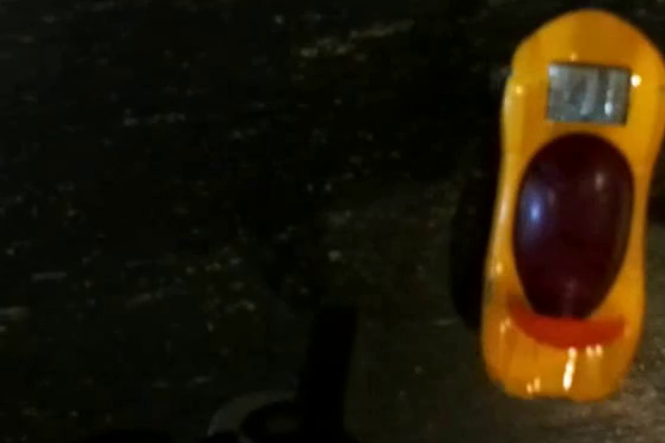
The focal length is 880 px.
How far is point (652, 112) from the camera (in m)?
0.156
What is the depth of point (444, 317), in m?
0.182
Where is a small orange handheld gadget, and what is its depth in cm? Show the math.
Position in the image: (591, 86)
Opposite edges: (548, 397), (599, 11)
Size in the image = sqrt((599 - 548)^2 + (397 - 11)^2) = 389 px
Actual size: about 7.1 cm
Depth = focal length * actual size / size in the image = 880 * 7.1 / 389 = 16.1 cm
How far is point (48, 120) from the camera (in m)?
0.168
